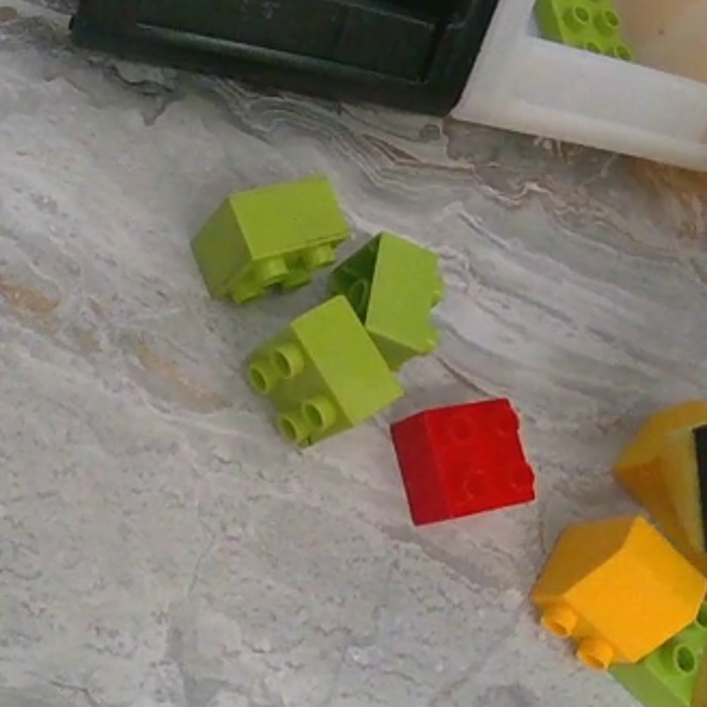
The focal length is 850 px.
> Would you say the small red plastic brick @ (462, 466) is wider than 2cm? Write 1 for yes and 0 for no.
1
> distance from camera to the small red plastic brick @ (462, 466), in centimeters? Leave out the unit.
23.9
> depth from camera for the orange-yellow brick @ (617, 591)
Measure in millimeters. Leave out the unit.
242
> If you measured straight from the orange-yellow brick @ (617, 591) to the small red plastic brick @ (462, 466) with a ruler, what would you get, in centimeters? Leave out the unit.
5.9
